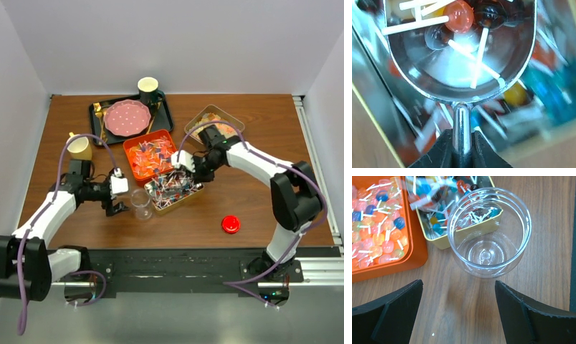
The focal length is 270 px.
(1) How far away does the metal scoop located at x=460, y=64 sit from the point where this was shot?
Options: 60 mm | 122 mm
Solution: 122 mm
(2) How far away does pixel x=476, y=16 sit from the point where this was shot?
Options: 414 mm | 774 mm | 119 mm | 222 mm
Solution: 119 mm
(3) How far away does pixel x=442, y=137 sit from the point where this was shot?
Options: 64 mm | 135 mm | 30 mm | 14 mm
Solution: 135 mm
(4) How far away does pixel x=521, y=93 sit from the point where this was shot?
Options: 177 mm | 466 mm | 287 mm | 755 mm
Solution: 177 mm
(5) How far away does pixel x=433, y=53 sit from the point where this was shot?
Options: 57 mm | 121 mm | 13 mm | 27 mm
Solution: 121 mm
(6) How far away does pixel x=501, y=80 sit from the point where this was shot?
Options: 121 mm | 221 mm
Solution: 121 mm
(7) Along the viewing direction, how far away is pixel x=526, y=150?
Options: 394 mm | 187 mm
Solution: 187 mm
